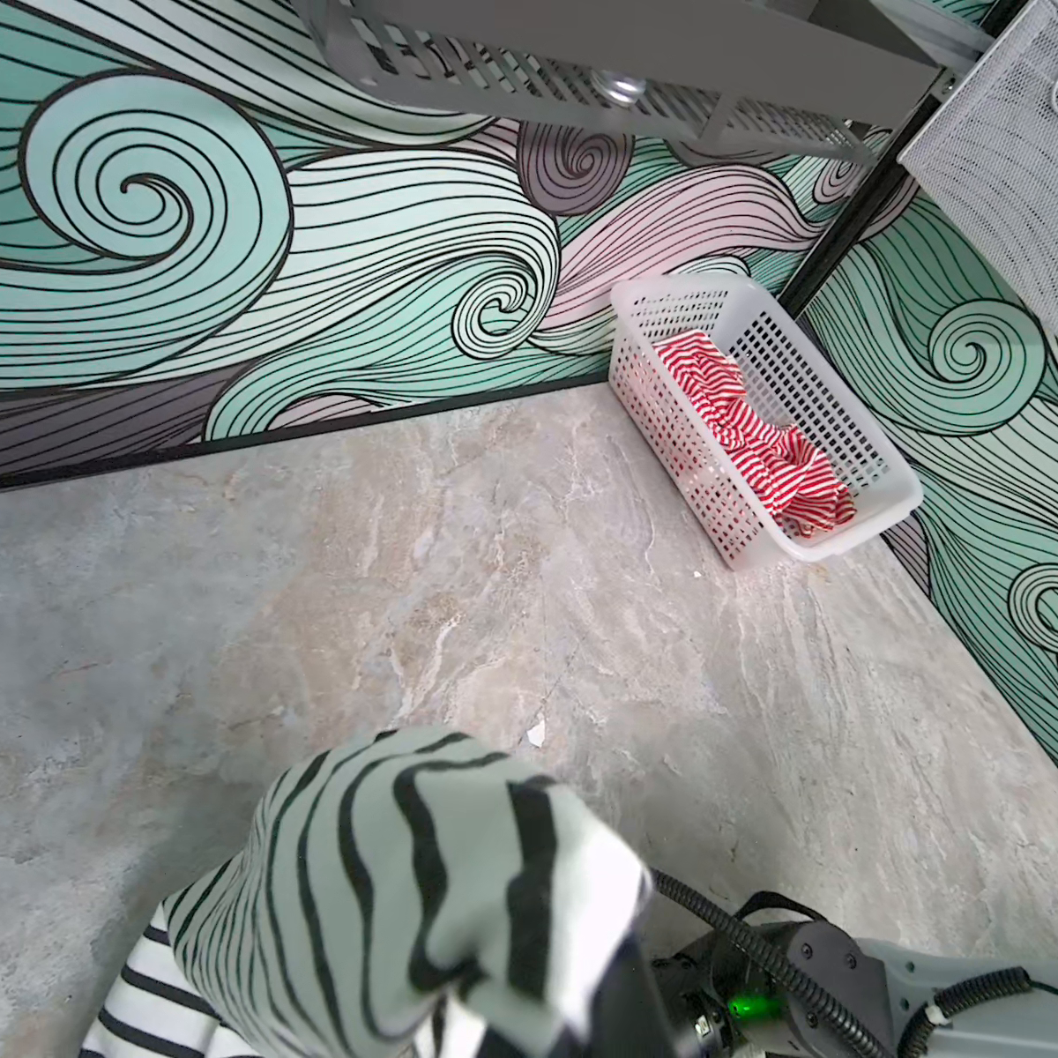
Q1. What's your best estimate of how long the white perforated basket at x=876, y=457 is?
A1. around 33.9 cm

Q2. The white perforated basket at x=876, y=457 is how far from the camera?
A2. around 66.2 cm

